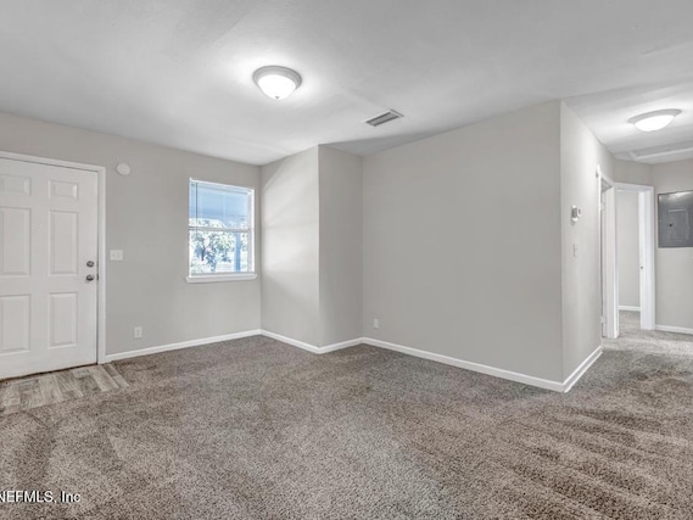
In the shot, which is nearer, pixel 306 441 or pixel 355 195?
pixel 306 441

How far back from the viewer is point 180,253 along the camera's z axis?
4.39 metres

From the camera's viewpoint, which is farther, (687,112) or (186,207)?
(186,207)

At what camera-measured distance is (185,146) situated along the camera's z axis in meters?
4.26

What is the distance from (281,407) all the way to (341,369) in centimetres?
103

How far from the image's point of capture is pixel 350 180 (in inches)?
183

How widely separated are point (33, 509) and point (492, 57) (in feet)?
11.8

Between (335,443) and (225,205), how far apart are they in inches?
145

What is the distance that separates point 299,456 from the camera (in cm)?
207

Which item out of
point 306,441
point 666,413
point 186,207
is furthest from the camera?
point 186,207

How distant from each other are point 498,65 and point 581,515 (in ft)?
8.69

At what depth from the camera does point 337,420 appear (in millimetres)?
2521

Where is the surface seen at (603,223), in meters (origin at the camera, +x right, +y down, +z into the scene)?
(3.50, -0.50, 4.98)

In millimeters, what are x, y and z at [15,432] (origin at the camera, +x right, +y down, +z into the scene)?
(-2183, 1138, 2256)

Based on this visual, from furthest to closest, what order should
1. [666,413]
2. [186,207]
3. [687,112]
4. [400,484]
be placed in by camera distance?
[186,207] → [687,112] → [666,413] → [400,484]

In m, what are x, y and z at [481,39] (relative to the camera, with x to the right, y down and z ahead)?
(0.83, -1.35, 2.21)

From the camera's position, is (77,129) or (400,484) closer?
(400,484)

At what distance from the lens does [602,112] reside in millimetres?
3376

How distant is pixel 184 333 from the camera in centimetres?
441

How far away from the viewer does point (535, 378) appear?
3212mm

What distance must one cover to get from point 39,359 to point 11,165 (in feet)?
6.22

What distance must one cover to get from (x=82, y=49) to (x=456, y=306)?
3.74m

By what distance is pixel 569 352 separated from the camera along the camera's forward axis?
3231 mm
